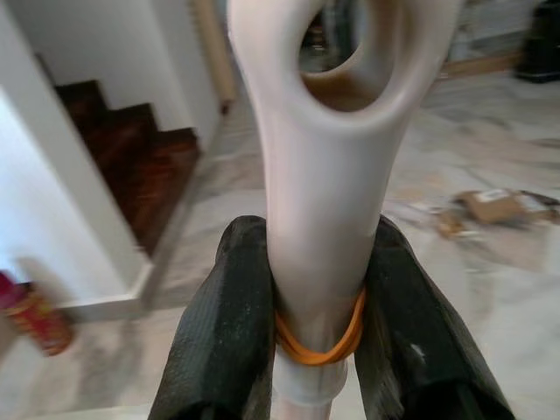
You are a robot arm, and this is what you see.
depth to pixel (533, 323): 881 mm.
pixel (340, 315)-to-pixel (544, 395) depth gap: 707 mm.
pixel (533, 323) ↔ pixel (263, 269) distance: 1058 mm.
